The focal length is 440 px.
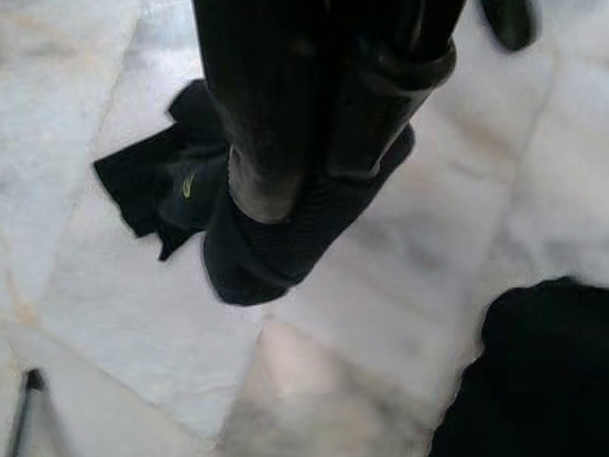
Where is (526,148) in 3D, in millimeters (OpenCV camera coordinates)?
(330, -120, 660)

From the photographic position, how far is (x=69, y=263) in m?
0.63

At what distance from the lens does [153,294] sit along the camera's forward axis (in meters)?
0.64

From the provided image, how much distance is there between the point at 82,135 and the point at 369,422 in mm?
601

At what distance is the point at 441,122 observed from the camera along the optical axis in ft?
2.13

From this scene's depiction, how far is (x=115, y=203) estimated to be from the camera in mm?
627

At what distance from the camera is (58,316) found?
24.86 inches

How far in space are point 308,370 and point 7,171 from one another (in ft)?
1.72

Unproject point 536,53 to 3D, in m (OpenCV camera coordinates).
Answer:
(0.338, -0.255, 0.650)

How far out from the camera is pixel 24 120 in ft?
2.01

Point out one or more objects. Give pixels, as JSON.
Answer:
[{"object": "black cloth", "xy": [219, 218]}]

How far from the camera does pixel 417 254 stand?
0.66 m

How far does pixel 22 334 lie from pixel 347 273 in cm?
48.6

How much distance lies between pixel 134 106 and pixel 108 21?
11.9 cm

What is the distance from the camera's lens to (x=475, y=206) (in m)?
0.66
